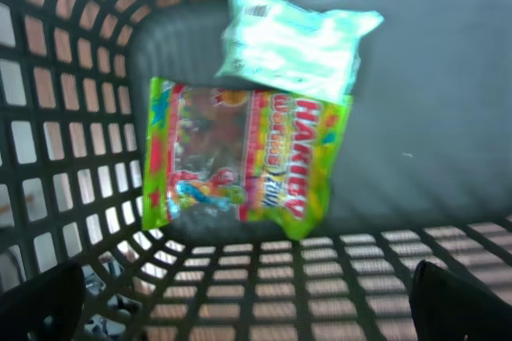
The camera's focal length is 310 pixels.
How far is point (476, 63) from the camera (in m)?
0.283
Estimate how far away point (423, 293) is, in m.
0.080
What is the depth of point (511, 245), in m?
0.237
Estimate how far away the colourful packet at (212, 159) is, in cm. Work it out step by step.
True size ≈ 17.4 cm
Edge pixels: (147, 153), (330, 171)
Apparent size = sqrt((330 - 147)^2 + (171 - 153)^2) = 184 px
Distance from the camera = focal length * true size / apparent size = 310 * 17.4 / 184 = 29.3 cm
